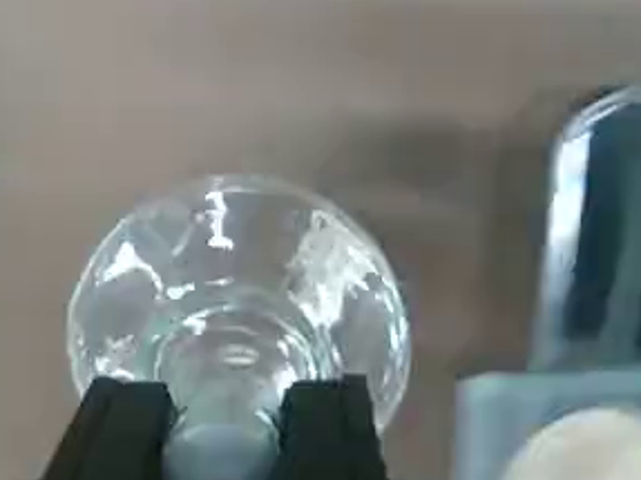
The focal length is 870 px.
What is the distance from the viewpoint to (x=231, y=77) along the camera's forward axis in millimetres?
373

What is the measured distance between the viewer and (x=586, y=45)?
1.170 feet

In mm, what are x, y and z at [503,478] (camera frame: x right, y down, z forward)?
(80, 104, 394)

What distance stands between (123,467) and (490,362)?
12.21 inches

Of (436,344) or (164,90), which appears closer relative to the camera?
(164,90)

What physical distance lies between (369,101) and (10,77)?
163 millimetres

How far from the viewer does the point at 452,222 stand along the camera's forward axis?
1.269ft

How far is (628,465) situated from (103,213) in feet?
0.867

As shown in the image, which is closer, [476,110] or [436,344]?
[476,110]

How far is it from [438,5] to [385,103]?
1.87 inches

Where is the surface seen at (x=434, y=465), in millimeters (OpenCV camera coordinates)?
(54, 106, 427)

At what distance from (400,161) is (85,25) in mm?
152

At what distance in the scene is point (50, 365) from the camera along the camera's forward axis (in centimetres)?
42.9

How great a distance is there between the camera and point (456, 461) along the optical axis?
391mm

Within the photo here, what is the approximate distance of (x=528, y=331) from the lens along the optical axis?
40.0 centimetres

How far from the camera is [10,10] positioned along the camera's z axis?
14.64 inches

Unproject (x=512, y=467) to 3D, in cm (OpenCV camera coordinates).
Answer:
(8.3, 9.9, 39.4)

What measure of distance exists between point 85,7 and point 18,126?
0.065 meters

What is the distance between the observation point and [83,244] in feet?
1.329

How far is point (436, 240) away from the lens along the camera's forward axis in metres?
0.390
